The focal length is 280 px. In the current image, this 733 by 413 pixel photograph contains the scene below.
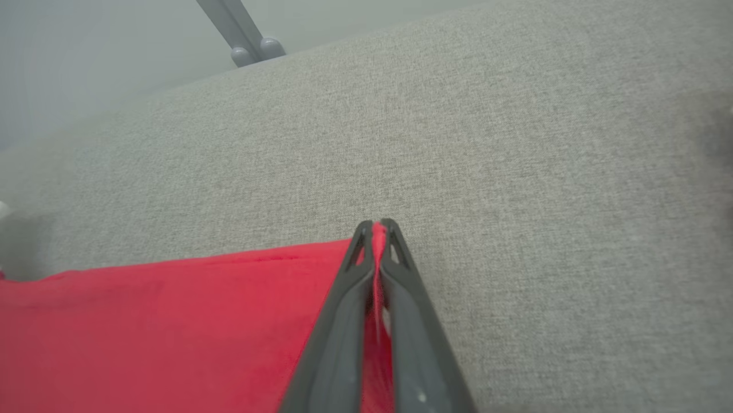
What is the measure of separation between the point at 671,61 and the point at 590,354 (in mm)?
180

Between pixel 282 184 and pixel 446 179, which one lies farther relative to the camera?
pixel 282 184

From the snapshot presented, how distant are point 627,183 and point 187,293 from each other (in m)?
0.229

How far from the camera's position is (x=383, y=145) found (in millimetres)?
173

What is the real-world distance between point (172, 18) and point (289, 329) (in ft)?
2.042

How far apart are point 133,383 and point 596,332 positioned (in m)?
0.214

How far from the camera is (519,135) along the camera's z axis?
0.155m

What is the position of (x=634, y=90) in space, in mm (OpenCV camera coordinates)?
(151, -65, 153)

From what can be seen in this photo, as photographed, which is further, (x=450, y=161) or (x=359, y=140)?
(x=359, y=140)

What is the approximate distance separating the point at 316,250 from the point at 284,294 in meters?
0.026

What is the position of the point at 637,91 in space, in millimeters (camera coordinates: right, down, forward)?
(152, -64, 152)

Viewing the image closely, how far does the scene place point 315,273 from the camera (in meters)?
0.138

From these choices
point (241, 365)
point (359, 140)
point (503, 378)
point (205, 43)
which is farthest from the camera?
point (205, 43)

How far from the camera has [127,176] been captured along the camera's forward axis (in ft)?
0.737

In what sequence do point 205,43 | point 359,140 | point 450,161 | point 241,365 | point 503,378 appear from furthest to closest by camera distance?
1. point 205,43
2. point 359,140
3. point 450,161
4. point 241,365
5. point 503,378

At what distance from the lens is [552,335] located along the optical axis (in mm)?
110

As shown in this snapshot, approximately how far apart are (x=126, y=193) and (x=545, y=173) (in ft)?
0.938

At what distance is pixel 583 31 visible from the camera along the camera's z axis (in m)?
0.185

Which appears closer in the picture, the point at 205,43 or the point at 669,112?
the point at 669,112

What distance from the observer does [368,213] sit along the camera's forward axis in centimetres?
15.3

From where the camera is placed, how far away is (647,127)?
0.141m

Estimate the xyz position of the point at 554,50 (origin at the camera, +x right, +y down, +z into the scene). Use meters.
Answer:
(0.123, -0.101, 0.181)

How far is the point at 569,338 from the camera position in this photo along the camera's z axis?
0.108 metres
